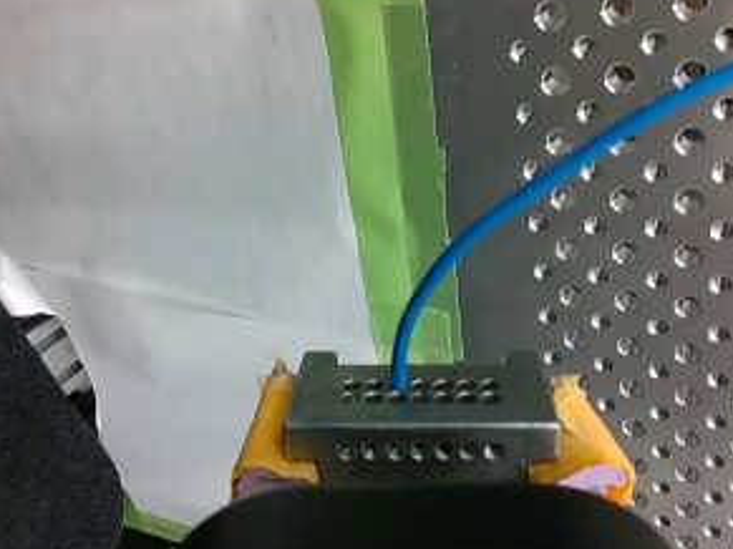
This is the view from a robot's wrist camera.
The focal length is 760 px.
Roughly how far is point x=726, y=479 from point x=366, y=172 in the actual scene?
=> 18.4 cm
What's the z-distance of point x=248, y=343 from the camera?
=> 39.8 cm
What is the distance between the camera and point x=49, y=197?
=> 42.7 cm
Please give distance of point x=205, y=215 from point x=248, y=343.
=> 7.4 cm
